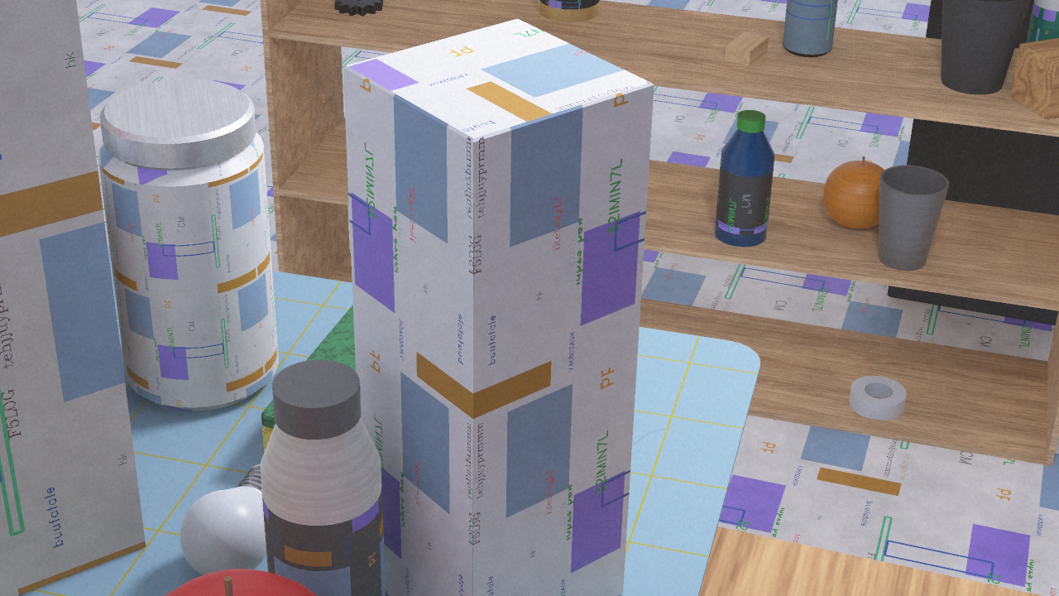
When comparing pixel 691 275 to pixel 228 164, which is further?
pixel 691 275

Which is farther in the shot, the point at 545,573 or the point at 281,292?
the point at 281,292

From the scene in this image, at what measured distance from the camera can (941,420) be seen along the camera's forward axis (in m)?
1.869

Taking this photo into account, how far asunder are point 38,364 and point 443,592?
168mm

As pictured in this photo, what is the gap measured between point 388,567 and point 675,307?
145.9 cm

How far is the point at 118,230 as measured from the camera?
70.4 cm

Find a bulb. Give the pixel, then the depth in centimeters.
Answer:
(226, 528), 62.8 centimeters

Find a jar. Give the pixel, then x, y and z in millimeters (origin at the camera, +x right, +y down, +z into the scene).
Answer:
(189, 242), at (-143, -23, 697)

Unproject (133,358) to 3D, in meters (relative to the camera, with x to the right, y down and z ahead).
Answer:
(-0.176, 0.027, 0.738)

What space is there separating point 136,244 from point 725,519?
1111mm

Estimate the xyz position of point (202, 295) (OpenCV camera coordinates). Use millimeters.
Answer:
(-141, -1, 711)

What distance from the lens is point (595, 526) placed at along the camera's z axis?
0.615 metres

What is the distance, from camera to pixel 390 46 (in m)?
1.775

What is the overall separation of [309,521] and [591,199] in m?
0.150

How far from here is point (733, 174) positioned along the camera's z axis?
176.8 cm

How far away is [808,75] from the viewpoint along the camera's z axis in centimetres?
172.7

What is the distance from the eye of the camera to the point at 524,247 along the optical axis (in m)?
0.529

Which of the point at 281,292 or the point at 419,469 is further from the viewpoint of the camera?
the point at 281,292

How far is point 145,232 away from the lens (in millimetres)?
696
